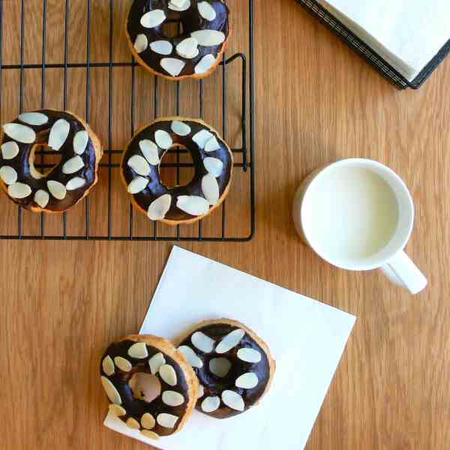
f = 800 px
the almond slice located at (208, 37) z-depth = 57.9 centimetres.
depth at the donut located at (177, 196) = 57.6 centimetres.
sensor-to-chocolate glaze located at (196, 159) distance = 58.0 centimetres.
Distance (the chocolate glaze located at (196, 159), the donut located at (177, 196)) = 3.0 centimetres.
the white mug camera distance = 60.4 centimetres.
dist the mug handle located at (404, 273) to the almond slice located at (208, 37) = 22.2 centimetres.
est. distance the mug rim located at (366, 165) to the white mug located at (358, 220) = 4.6 centimetres.
